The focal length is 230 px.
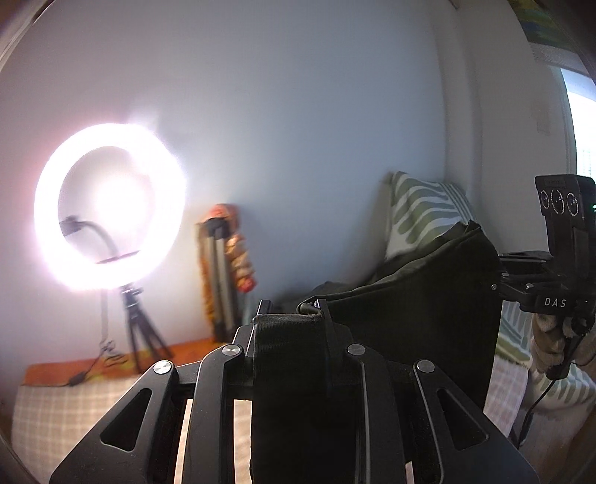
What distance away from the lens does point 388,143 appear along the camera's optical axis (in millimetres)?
631

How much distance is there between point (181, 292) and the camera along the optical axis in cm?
43.5

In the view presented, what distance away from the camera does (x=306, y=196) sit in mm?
534

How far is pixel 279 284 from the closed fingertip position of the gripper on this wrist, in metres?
0.441

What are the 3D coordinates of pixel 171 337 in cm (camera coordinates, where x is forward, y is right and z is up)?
(43.9, -28.0, -21.0)

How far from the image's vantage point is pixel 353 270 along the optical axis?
70.1 cm

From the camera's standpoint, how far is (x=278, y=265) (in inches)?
21.59

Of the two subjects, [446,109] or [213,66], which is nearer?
[213,66]

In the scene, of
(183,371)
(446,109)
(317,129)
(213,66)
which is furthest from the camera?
(446,109)

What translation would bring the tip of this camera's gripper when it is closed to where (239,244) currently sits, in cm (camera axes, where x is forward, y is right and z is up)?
(27.8, -9.8, 3.9)

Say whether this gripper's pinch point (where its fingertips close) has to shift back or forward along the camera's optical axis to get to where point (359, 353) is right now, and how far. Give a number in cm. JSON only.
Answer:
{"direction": "back", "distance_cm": 6.0}

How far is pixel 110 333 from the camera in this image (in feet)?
1.082

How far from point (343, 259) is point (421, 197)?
31.0 cm

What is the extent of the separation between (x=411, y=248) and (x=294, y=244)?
1.166ft

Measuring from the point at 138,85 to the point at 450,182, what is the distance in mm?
1239

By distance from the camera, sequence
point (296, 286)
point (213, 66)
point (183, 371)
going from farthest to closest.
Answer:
point (296, 286) > point (213, 66) > point (183, 371)

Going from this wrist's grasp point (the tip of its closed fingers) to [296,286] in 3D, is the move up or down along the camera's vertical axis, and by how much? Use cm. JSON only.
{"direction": "down", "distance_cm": 7.0}

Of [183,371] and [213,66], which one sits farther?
[213,66]

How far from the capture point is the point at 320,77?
1.477ft

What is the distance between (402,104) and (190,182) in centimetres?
72.7

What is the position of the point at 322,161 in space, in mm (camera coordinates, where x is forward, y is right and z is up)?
(528, 72, 209)

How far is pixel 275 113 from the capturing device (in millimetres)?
435

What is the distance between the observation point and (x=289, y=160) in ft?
1.589

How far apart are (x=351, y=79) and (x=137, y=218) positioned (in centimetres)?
62.6

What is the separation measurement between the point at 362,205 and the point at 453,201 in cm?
44.1

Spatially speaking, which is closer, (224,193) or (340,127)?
(224,193)

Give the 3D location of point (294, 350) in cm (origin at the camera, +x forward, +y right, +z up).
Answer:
(7.4, 0.1, -3.6)
